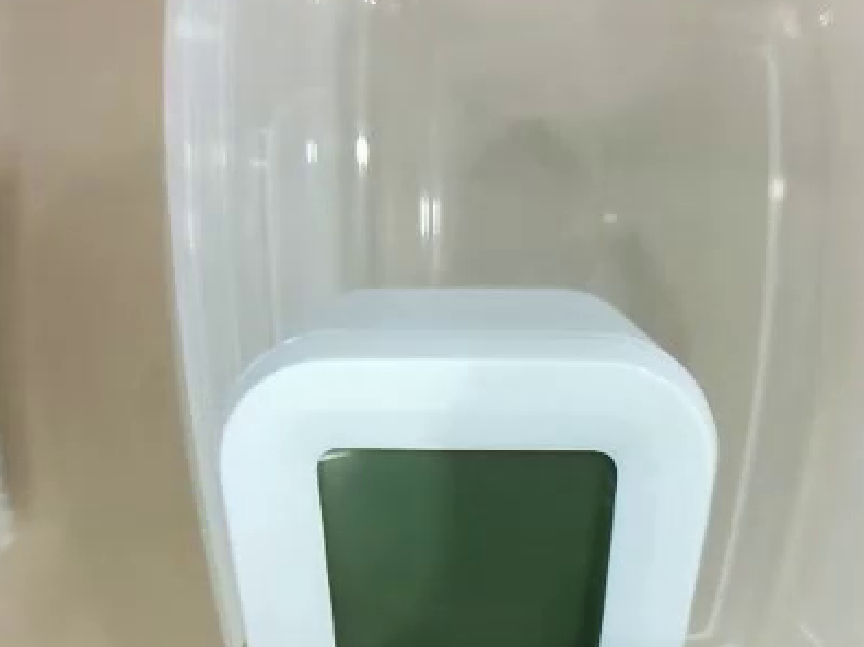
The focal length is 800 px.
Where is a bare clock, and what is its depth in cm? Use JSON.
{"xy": [471, 554], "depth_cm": 10.0}
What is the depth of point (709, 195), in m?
0.25
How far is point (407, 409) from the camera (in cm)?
9.2
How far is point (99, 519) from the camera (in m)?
0.31
